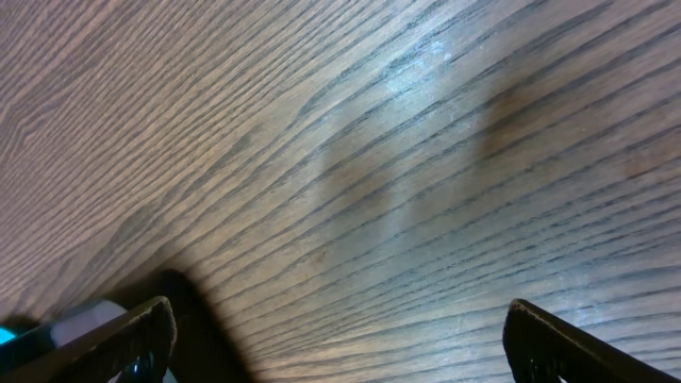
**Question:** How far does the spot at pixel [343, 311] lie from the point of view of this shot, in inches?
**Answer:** The camera is 7.3 in from the spot at pixel [343, 311].

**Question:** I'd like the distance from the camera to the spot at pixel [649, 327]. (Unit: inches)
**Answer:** Roughly 5.4 in from the viewpoint.

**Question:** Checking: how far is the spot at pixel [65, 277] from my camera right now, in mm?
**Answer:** It's roughly 259 mm from the lens.

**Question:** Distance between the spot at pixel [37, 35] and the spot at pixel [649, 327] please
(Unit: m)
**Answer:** About 0.338 m, straight-line.

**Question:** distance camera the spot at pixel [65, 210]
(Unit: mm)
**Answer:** Roughly 236 mm.

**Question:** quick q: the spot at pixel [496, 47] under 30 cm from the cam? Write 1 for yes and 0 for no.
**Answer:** 1

